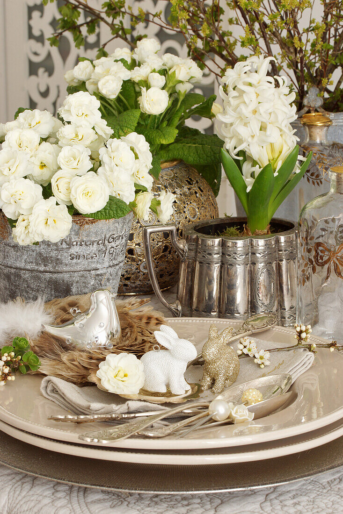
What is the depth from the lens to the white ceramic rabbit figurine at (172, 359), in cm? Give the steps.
Opposite edges: (163, 324), (163, 392)
Actual size parallel to the image plane ≈ 4.9 cm
Size in the image = 392 − 324 = 68 px
Focal length ≈ 1470 px
Depth = focal length × actual size ÷ size in the image = 1470 × 4.9 ÷ 68 = 105.9 cm
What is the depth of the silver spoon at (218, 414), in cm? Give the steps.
Opposite edges: (89, 442), (291, 378)
Actual size parallel to the image plane ≈ 14.6 cm
Size in the image = √((291 − 89)² + (442 − 378)²) = 212 px
Depth = focal length × actual size ÷ size in the image = 1470 × 14.6 ÷ 212 = 101.2 cm
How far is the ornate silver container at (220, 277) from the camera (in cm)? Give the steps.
Opposite edges: (147, 271), (297, 271)
Actual size parallel to the image plane ≈ 12.3 cm
Size in the image = 297 − 147 = 150 px
Depth = focal length × actual size ÷ size in the image = 1470 × 12.3 ÷ 150 = 120.5 cm
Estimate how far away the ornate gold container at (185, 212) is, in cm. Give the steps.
Opposite edges: (190, 164), (120, 294)
Actual size parallel to the image plane ≈ 13.4 cm
Size in the image = √((190 − 120)² + (294 − 164)²) = 148 px
Depth = focal length × actual size ÷ size in the image = 1470 × 13.4 ÷ 148 = 133.1 cm
